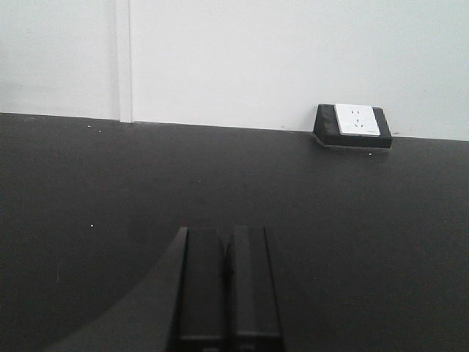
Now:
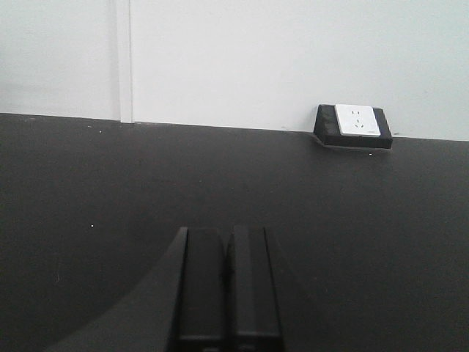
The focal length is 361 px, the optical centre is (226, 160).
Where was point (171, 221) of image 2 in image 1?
[171, 221]
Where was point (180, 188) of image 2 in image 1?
[180, 188]
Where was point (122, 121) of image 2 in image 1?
[121, 121]
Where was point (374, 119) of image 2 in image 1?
[373, 119]
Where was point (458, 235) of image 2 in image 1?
[457, 235]
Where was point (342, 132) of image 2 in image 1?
[342, 132]
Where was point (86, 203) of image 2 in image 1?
[86, 203]
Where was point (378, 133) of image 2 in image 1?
[378, 133]
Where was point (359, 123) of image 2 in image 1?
[359, 123]
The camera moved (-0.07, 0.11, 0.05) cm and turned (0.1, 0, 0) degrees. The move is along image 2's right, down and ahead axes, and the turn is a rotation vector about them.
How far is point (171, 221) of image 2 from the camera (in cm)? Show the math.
In image 1: (171, 221)
Lens distortion: small
Corrected for the turn = (171, 221) rotated by (-0.1, 0, 0) degrees = (171, 222)
Parallax in y = 222 − 221 = 1 px, too small to triangulate
Depth ≈ 44.6 cm
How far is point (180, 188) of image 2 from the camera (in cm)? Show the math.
In image 1: (180, 188)
Lens distortion: small
Corrected for the turn = (180, 188) rotated by (-0.1, 0, 0) degrees = (180, 189)
Parallax in y = 189 − 188 = 1 px, too small to triangulate
Depth ≈ 52.8 cm
